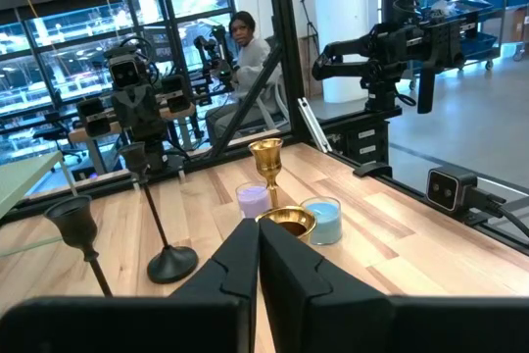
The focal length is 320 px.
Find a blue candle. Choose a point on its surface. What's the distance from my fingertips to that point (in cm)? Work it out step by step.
Where the fingertips would meet: at (258, 235), depth ≈ 11.0 cm
Blue candle: at (326, 234), depth ≈ 39.2 cm
Forward = object depth - fingertip depth = 39.2 - 11.0 = 28.2 cm
Right of the fingertips ≈ 11.0 cm
Down from the fingertips ≈ 4.9 cm
Total distance = √(forward² + right² + down²) = √(28.2² + 11.0² + 4.9²) = 30.7 cm
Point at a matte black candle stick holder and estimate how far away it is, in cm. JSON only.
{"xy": [173, 263], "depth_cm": 40.6}
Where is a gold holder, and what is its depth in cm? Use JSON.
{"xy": [264, 148], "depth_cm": 28.7}
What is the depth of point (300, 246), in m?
0.08
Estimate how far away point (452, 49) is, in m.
0.69
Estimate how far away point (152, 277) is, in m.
0.41
